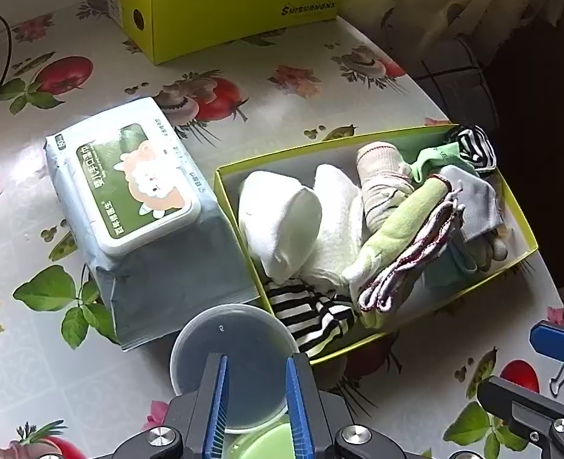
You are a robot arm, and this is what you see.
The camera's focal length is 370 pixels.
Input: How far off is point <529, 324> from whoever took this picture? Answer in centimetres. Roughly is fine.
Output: 31
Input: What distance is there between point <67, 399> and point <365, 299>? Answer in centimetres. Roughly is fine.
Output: 21
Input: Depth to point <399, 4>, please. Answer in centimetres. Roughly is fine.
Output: 46
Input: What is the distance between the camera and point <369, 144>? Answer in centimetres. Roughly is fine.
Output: 32
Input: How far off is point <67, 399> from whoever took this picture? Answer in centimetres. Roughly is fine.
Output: 20
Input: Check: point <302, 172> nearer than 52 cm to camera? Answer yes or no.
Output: Yes
